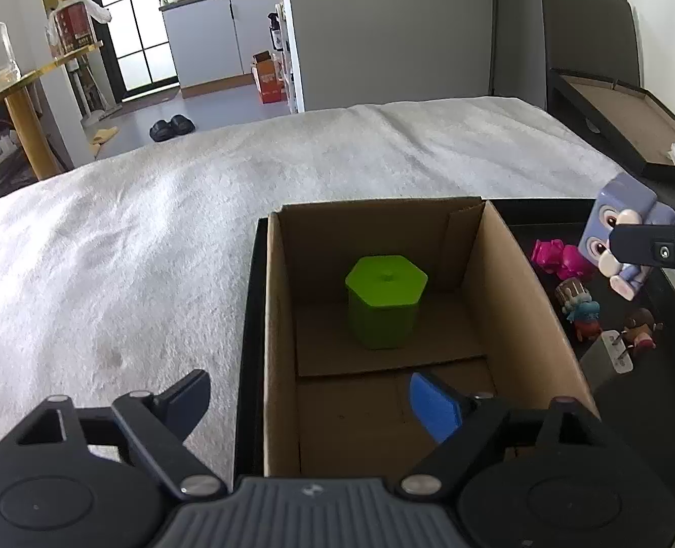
Q: Along the viewing direction, how far away is the spot at [129, 75]? No need to be exact.
A: 247 centimetres from the camera.
Q: Is the spot at [563, 10] nearer the camera than the spot at [242, 38] is? (Y/N)
A: Y
Q: What's the range from the camera to the spot at [58, 194]? No need to be exact.
A: Its depth is about 54 centimetres.
Q: Guess how far the spot at [12, 377] is from the lens. No need to be exact.
A: Maybe 26 centimetres.
Q: So how far away from us is the spot at [485, 31] in this picture? No need to be exact.
A: The depth is 134 centimetres.
Q: Tell me the distance between the spot at [58, 194] and the spot at [129, 75]. No need to be exact.
A: Around 274 centimetres.
